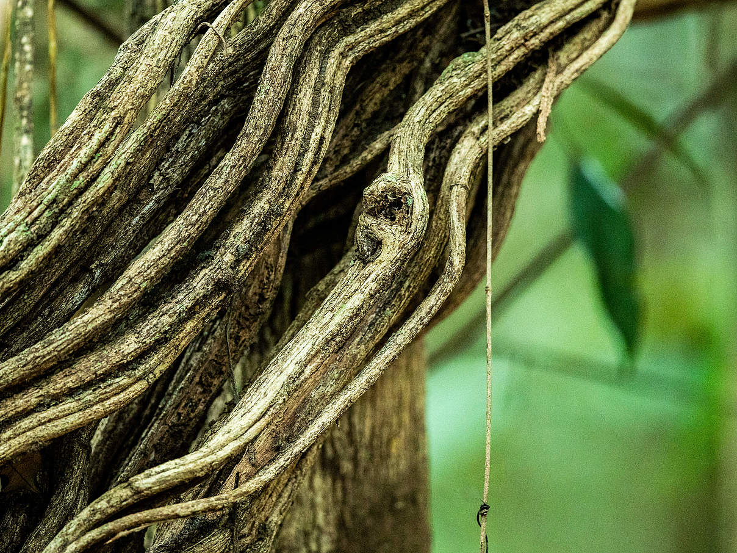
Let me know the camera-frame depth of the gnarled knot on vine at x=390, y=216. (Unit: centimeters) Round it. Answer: 66 centimeters
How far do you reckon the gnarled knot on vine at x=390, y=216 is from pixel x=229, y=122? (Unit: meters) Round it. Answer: 0.13 meters
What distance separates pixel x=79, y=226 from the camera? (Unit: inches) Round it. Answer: 25 inches
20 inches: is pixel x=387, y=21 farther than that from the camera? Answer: Yep
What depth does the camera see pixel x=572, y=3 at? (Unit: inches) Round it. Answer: 30 inches
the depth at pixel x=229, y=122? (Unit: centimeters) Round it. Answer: 70 centimeters
